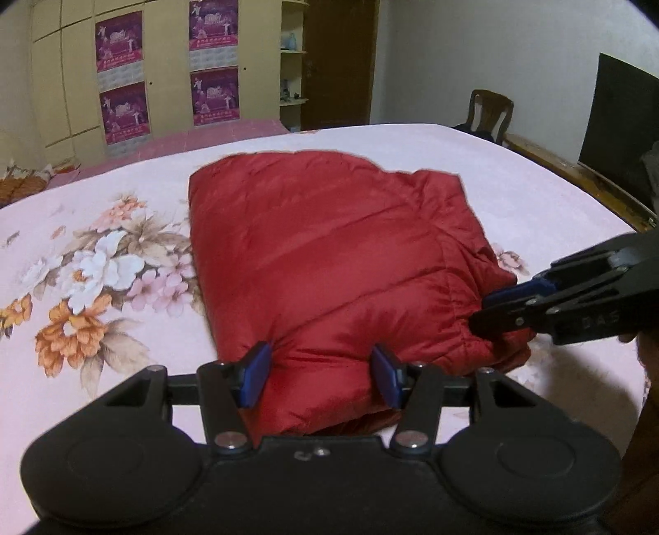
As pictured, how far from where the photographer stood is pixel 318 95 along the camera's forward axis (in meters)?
2.51

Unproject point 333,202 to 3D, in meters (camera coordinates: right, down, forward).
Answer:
(0.008, -0.050, 0.202)

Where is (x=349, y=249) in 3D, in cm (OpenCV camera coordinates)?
(1.6, -1.6, 17.6)

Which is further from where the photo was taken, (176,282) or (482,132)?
(482,132)

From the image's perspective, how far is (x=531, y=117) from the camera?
1408 mm

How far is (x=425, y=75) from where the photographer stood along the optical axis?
6.848 ft

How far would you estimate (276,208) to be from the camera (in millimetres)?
203

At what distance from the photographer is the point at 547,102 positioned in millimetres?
1254

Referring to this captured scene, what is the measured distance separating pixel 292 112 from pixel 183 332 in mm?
2766

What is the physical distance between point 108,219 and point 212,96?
2.02 metres

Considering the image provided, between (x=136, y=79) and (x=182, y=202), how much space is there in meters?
2.02

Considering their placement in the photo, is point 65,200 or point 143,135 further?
point 143,135

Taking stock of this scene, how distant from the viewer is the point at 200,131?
1.62m

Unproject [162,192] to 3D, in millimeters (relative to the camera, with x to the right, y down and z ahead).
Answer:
(-232, -124, 395)

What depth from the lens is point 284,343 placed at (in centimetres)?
14.0

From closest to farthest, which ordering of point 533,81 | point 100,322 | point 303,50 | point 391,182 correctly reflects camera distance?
1. point 100,322
2. point 391,182
3. point 533,81
4. point 303,50

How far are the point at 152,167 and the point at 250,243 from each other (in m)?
0.44

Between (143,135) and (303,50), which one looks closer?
(143,135)

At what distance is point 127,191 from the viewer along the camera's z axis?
404mm

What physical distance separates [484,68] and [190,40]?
205.6 centimetres

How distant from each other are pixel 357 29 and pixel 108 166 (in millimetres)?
2445

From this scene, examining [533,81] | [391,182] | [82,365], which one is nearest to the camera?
[82,365]

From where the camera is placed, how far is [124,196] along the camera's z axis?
1.284ft
